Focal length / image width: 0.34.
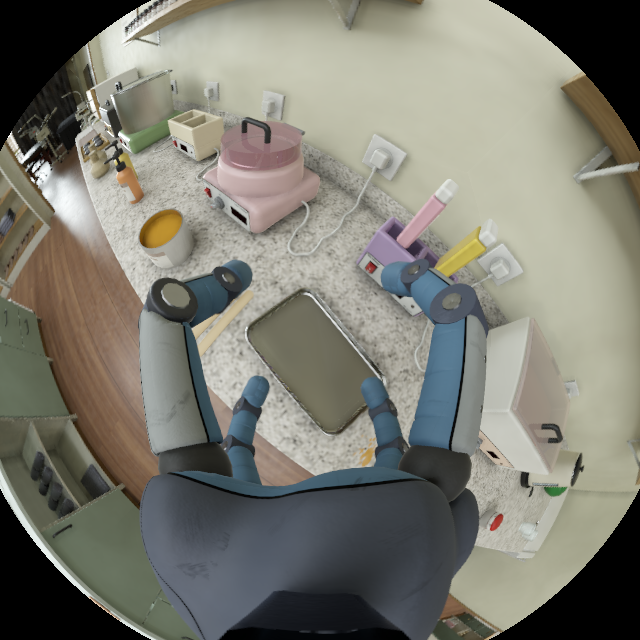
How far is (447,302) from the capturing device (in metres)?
0.063

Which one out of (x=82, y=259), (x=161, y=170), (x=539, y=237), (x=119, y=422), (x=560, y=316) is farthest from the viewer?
(x=82, y=259)

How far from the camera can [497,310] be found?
1.423ft

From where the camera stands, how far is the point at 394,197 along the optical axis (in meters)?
0.440

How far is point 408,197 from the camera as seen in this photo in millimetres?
415

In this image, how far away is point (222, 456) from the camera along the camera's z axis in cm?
4.0

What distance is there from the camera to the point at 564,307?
0.876 ft

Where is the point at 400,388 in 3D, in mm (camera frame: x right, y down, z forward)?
(156, 133, 389)

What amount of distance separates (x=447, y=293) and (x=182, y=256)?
44.1 cm

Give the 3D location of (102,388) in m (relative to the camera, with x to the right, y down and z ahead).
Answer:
(-1.431, 0.451, 0.870)

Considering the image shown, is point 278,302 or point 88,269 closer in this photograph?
point 278,302

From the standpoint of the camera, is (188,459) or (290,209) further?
(290,209)

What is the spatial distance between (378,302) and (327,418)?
0.802 ft

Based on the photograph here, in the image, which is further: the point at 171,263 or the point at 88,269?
the point at 88,269

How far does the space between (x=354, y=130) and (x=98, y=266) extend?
6.485 ft

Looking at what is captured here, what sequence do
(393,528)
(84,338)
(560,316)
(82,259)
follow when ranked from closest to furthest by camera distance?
(393,528) → (560,316) → (84,338) → (82,259)

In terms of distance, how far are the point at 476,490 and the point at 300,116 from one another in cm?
109.2

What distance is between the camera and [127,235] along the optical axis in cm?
35.5

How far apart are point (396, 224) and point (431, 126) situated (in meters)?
0.221

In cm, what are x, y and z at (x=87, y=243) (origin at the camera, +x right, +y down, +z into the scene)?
(-210.1, -69.1, 106.4)

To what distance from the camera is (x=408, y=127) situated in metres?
0.281

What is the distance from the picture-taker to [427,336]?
0.434 meters

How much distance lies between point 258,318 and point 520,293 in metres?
0.576
